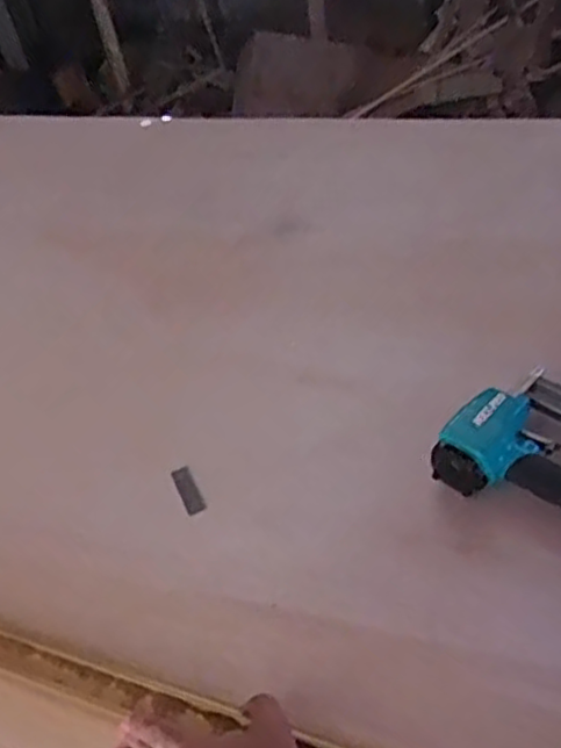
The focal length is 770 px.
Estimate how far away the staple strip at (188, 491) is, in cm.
83.0
